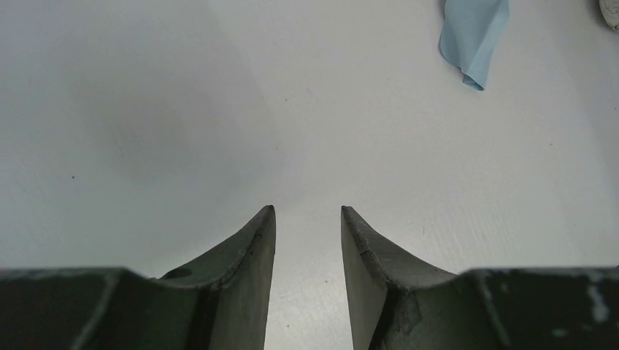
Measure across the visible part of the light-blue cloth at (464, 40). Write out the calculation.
Actual size ~ 4.1 cm
Edges: (440, 37), (495, 45)
Size in pixels = sqrt((495 - 440)**2 + (45 - 37)**2) = 56 px
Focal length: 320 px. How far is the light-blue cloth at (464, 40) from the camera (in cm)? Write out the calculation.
Distance from the camera = focal length * actual size / size in pixels = 320 * 4.1 / 56 = 23.4 cm
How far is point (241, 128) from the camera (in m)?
0.20
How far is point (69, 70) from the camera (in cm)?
17.2
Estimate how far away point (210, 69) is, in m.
0.19
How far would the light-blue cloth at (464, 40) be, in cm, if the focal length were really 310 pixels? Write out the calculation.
Distance from the camera = focal length * actual size / size in pixels = 310 * 4.1 / 56 = 22.7 cm
